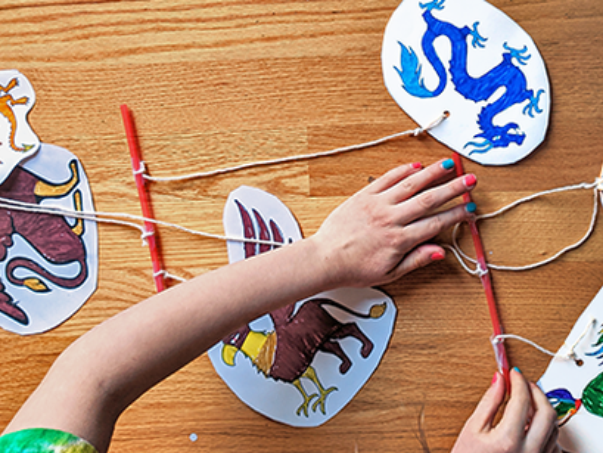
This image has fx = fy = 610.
the white string at x=298, y=157 tip-to-tip length:
0.220 m
depth of the white paper cut shape at x=300, y=334:
0.432 m
estimated width of the white string at x=298, y=157:
0.002 m
